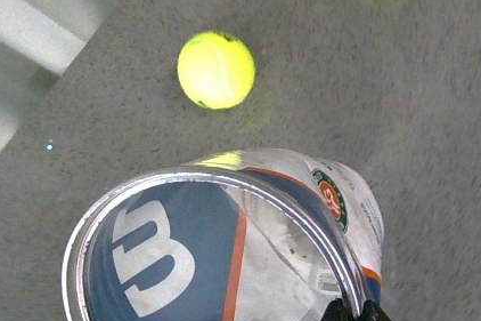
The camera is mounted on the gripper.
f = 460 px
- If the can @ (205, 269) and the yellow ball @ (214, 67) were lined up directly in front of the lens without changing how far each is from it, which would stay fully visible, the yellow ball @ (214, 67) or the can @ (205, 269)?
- The can
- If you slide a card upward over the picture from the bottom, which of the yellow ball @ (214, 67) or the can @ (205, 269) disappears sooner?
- The can
